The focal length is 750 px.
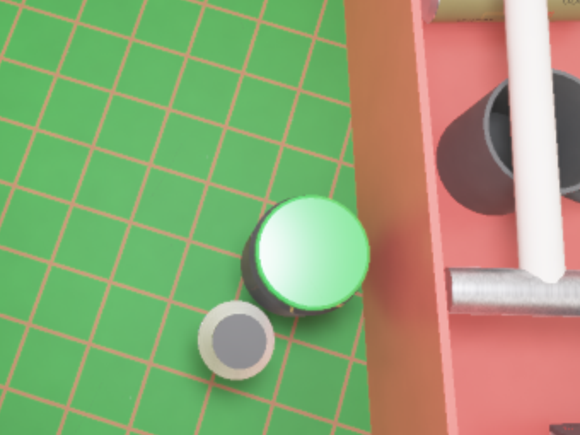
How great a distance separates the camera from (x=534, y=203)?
45.0 centimetres

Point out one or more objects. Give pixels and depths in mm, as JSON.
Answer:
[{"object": "mug", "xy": [577, 145], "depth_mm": 525}]

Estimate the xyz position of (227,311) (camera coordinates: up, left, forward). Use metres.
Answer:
(-0.054, 0.037, 0.445)

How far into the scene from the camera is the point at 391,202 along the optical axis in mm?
465

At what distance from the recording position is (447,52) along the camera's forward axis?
0.586 meters

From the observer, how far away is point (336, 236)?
0.441 meters

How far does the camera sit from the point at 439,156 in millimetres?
564

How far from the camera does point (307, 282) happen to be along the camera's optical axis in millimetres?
435

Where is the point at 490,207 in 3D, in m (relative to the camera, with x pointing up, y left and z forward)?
(0.008, -0.139, 0.543)

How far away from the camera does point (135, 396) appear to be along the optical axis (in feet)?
1.723

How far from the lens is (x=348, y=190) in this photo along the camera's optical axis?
564mm
